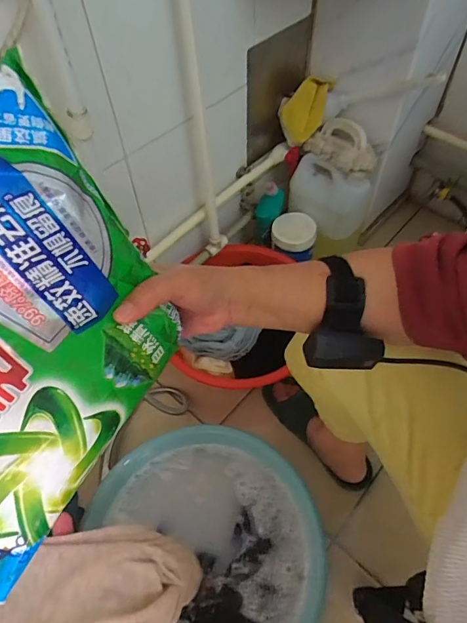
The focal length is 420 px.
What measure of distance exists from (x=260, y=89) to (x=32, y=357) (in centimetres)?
80.2

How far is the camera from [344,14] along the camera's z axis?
734 millimetres

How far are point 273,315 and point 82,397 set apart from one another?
7.41 inches

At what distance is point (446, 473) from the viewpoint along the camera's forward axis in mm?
462

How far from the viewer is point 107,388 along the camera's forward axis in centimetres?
30.4

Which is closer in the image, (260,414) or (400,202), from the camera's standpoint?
(260,414)

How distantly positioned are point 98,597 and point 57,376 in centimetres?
17.5

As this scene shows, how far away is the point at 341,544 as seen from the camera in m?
0.77

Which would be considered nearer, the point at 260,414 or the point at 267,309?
the point at 267,309

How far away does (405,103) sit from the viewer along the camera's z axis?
2.915 feet

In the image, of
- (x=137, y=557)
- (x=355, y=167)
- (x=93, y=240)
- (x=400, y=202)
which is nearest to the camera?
(x=93, y=240)

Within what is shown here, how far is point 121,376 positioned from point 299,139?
788 millimetres

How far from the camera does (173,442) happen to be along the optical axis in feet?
2.48

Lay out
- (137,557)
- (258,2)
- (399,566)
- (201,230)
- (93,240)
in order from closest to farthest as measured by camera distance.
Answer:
(93,240)
(137,557)
(258,2)
(399,566)
(201,230)

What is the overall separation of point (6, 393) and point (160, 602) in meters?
0.21

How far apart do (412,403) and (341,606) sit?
0.47 meters

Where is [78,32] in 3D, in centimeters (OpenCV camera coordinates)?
(-19.7, -35.4, 53.1)

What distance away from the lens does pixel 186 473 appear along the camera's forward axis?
0.74m

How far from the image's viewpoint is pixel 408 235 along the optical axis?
3.883 ft

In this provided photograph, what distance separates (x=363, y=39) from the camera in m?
0.94

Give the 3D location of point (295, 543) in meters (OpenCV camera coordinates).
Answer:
(0.100, 0.377, 0.677)

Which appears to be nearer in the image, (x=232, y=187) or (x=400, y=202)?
(x=232, y=187)

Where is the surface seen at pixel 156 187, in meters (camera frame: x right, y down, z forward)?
(-0.145, -0.234, 0.789)
